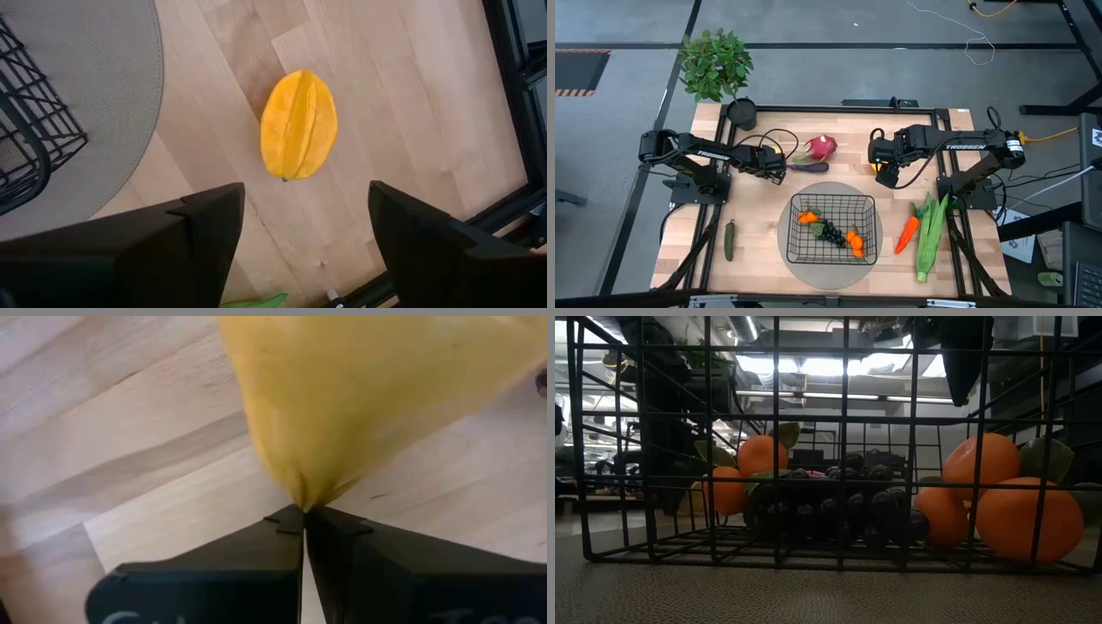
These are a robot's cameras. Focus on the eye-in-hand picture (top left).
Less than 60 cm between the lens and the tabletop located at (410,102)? yes
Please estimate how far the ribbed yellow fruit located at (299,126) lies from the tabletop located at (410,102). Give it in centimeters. It comes to 16.3 cm.
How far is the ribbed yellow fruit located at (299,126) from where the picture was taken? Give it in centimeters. Estimated at 23.8 cm.
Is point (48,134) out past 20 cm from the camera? yes
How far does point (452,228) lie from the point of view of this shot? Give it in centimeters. It's 6.4 cm away.
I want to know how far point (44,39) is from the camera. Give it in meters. Estimated at 0.234 m.
